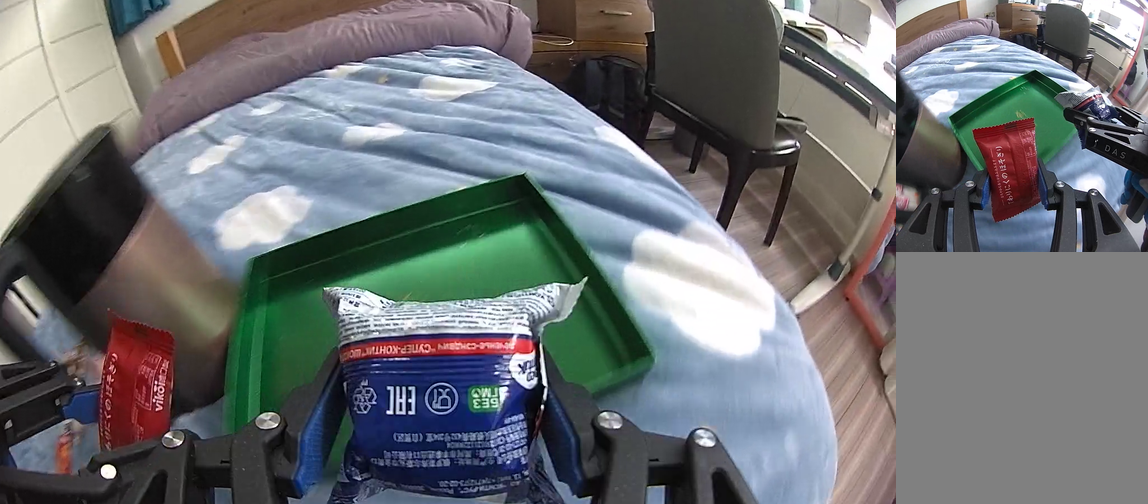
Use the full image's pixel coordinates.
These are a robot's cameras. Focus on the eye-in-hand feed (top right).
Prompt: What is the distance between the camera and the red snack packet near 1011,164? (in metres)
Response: ~0.090 metres

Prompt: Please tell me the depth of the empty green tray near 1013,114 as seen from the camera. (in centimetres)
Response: ~29.5 centimetres

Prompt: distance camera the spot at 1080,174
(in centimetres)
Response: ~21.8 centimetres

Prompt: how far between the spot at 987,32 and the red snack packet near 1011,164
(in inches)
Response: ~48.0 inches

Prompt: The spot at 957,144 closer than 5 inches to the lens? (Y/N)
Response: N

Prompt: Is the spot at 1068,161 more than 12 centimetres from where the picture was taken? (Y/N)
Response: Y

